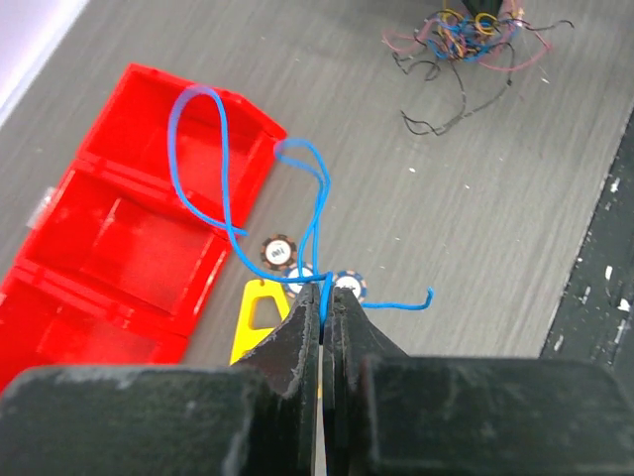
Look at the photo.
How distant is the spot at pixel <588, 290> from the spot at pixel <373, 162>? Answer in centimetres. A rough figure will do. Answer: 26 cm
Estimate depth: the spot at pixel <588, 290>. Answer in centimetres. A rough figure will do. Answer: 41 cm
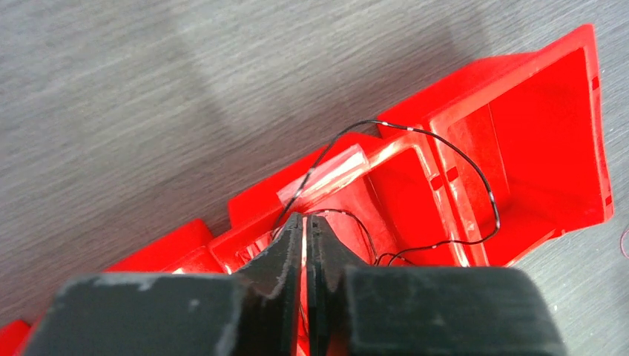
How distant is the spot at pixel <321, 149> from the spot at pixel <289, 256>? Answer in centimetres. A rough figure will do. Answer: 14 cm
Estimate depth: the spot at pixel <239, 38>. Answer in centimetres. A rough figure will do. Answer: 19 cm
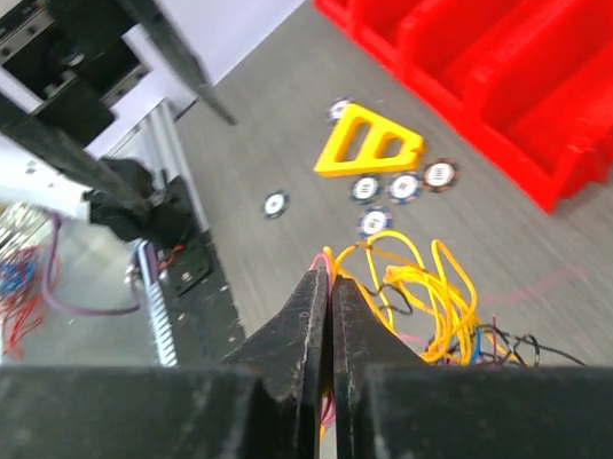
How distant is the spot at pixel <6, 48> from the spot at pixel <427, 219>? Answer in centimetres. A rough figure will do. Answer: 37 cm
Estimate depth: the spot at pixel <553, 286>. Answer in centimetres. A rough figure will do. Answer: 40 cm
